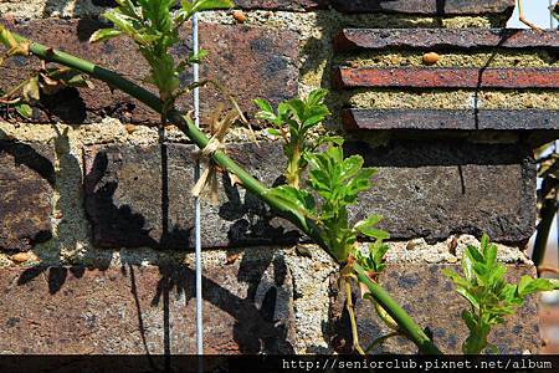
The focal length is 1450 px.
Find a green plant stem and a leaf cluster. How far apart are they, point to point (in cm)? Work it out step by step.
Green plant stem: pixel (396, 313), depth ≈ 68.2 cm
Leaf cluster: pixel (334, 200), depth ≈ 66.3 cm
Offset in the image plane ≈ 6.1 cm
Depth offset = 68.2 - 66.3 = 1.9 cm
Distance = √(offset in the image plane² + depth offset²) = √(6.1² + 1.9²) = 6.4 cm
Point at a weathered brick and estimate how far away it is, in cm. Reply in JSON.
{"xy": [242, 219], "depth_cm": 70.2}
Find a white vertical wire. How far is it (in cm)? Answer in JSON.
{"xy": [198, 203], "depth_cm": 68.9}
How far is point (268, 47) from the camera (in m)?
0.715
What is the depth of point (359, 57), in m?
0.713
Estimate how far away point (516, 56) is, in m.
0.722
